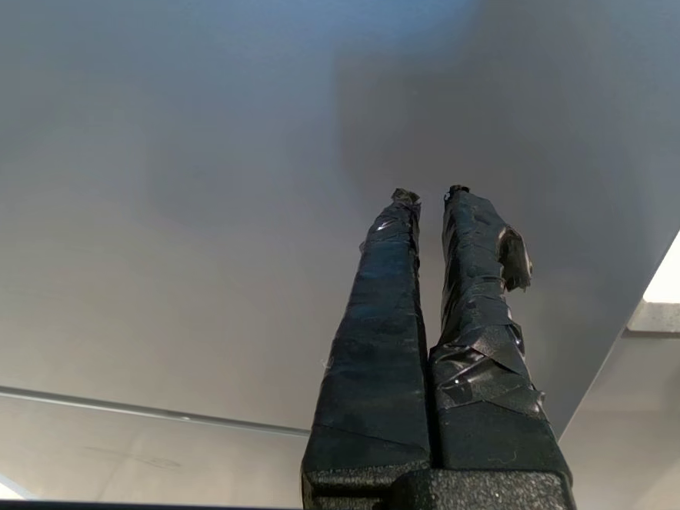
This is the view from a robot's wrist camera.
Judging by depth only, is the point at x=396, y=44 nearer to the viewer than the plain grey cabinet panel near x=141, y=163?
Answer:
yep
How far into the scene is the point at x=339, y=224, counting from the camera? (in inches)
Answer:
Roughly 8.3 inches.
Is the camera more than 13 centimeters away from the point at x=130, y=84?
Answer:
yep
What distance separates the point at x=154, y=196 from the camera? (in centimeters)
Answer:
I'd say 21.5 centimeters.
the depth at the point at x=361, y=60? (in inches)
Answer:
About 6.2 inches from the camera.
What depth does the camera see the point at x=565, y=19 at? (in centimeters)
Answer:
Estimated at 13.9 centimeters.
